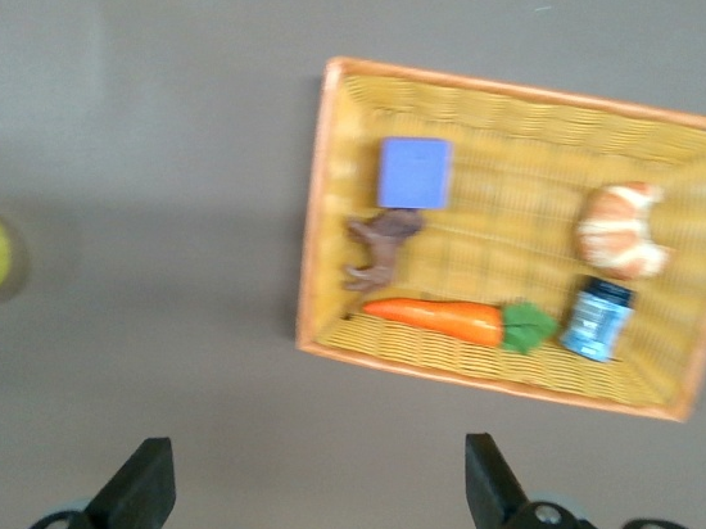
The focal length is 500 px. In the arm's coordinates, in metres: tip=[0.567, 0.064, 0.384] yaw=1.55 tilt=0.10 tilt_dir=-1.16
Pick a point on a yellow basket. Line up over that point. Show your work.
Yellow basket: pixel (535, 149)
Where the gripper would land: (373, 264)
Error right in the picture ≈ 0.168 m
Error up in the picture ≈ 0.116 m
Picture right, in the arm's axes = (cos(yaw), sin(yaw)) = (cos(1.55), sin(1.55)) = (0.021, 1.000)
Picture up, in the arm's axes = (-sin(yaw), cos(yaw)) = (-1.000, 0.021)
Move = error right × picture right + error up × picture up = 0.168 × (0.021, 1.000) + 0.116 × (-1.000, 0.021) = (-0.112, 0.170) m
Target = tip + move = (0.567, 0.064) + (-0.112, 0.170) = (0.455, 0.234) m
Distance to move = √((-0.112)² + 0.170²) = 0.204 m
Lined up before moving (within 0.02 m)? 0.204 ≥ 0.02, so no
